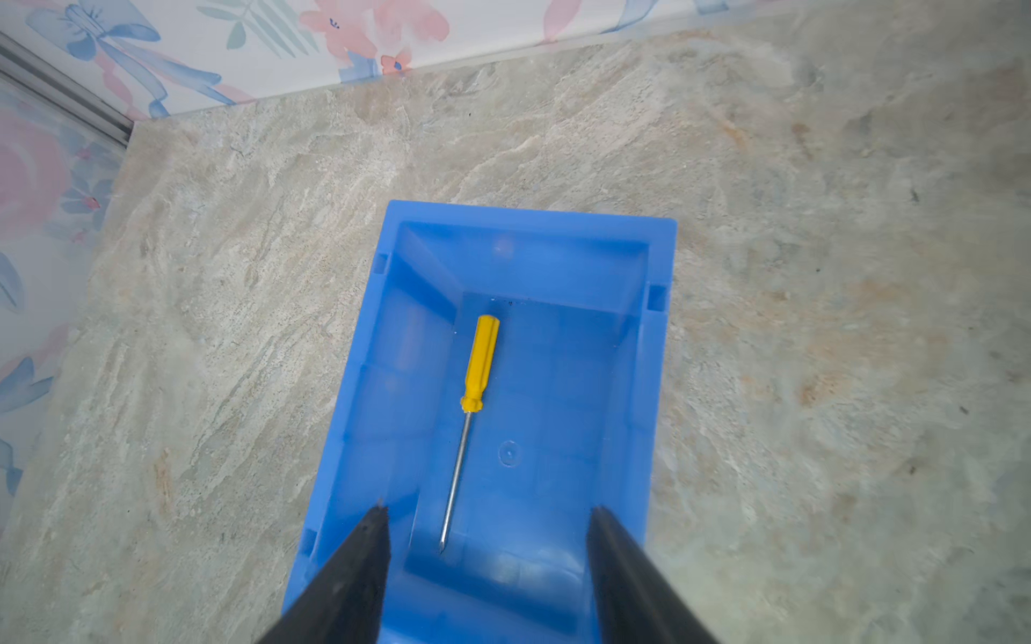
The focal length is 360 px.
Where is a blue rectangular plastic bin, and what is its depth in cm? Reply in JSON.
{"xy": [571, 276], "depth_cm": 22.4}
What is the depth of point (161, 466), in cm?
34.3
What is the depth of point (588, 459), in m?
0.25
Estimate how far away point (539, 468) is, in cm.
25.9
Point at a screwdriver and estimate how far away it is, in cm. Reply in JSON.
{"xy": [485, 341], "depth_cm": 27.5}
